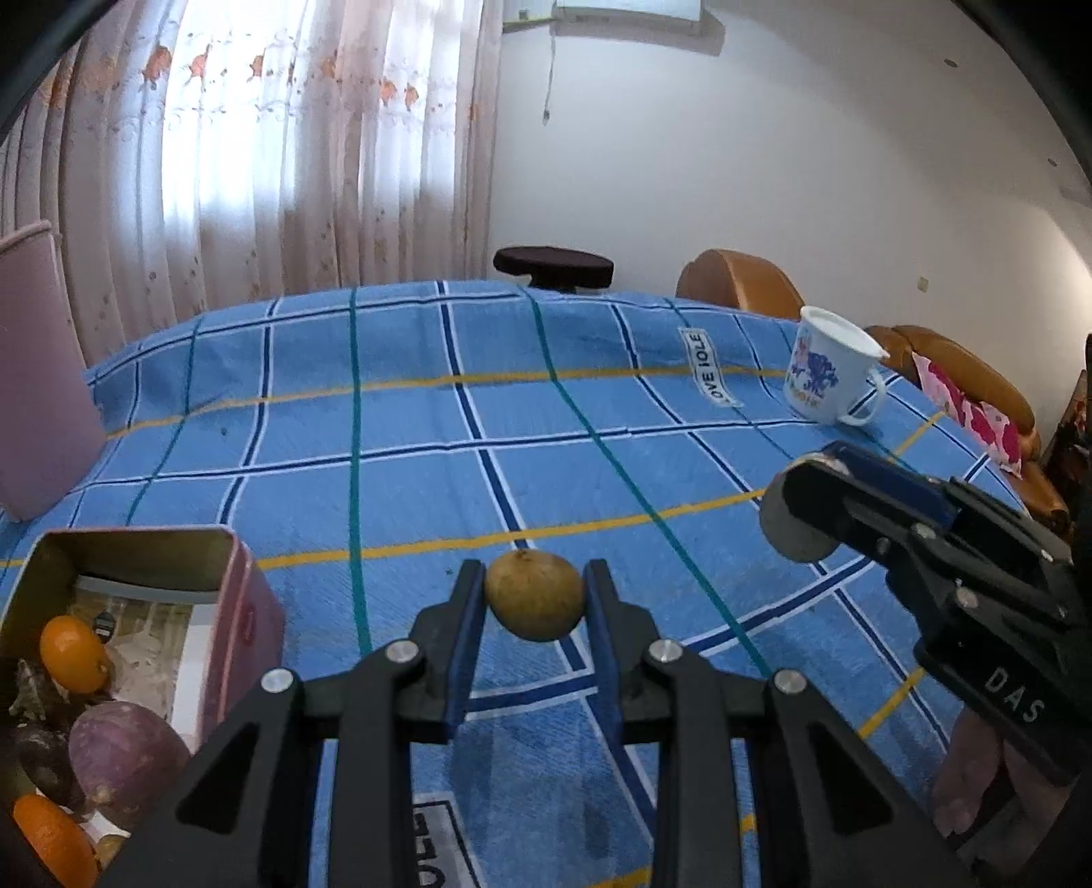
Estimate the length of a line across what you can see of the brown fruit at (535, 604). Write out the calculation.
Real size: about 2.6 cm
Opposite edges: (535, 548), (535, 642)
Size in pixels = 642 - 548 = 94 px
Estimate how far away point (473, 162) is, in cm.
176.2
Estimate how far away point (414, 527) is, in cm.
19.6
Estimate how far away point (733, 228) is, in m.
1.885
